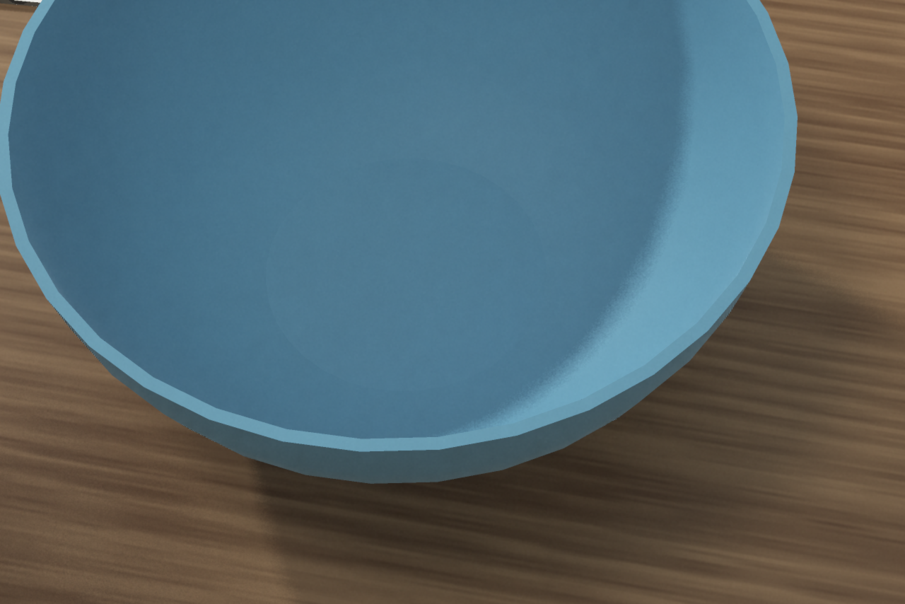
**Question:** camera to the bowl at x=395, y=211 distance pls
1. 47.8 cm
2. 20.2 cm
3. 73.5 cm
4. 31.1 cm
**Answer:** 1

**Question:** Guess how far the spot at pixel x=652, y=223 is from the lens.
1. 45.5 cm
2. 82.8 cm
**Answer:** 1

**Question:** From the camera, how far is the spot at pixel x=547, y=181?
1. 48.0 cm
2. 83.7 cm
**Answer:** 1

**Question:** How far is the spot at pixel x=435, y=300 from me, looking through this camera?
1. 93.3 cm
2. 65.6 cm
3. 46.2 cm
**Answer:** 3

